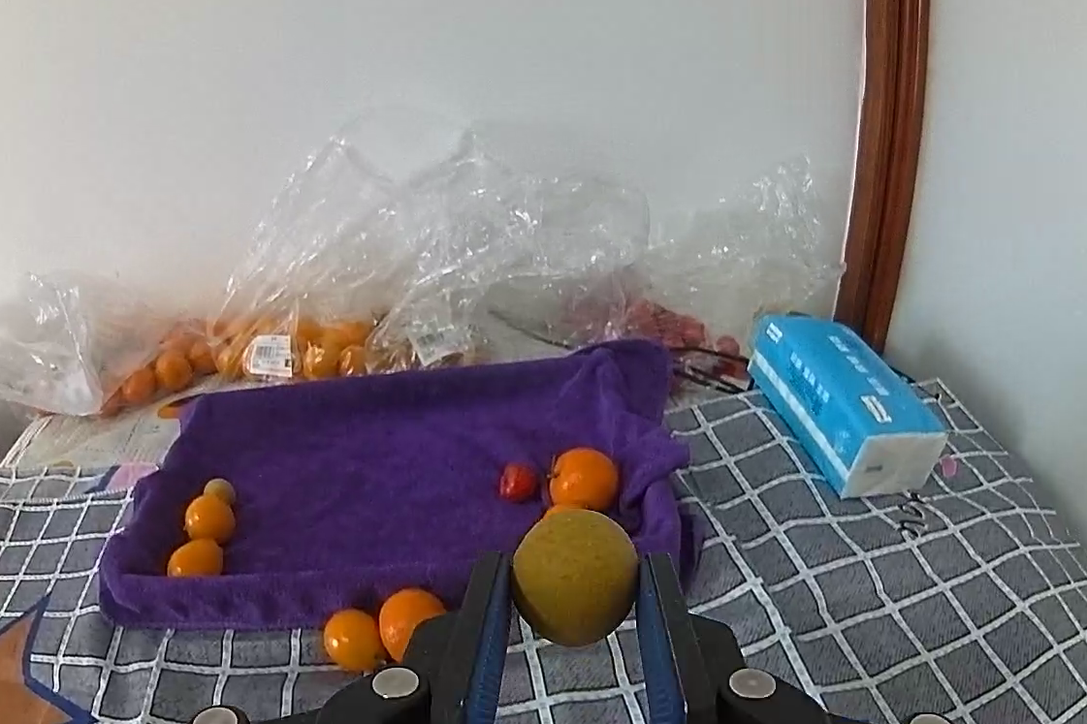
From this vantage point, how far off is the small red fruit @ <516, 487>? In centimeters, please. 36.6 cm.
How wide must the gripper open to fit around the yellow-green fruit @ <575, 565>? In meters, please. 0.025 m.
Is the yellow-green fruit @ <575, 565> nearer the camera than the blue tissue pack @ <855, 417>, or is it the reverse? The yellow-green fruit.
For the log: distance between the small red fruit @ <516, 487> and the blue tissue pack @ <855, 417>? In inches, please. 8.7 in.
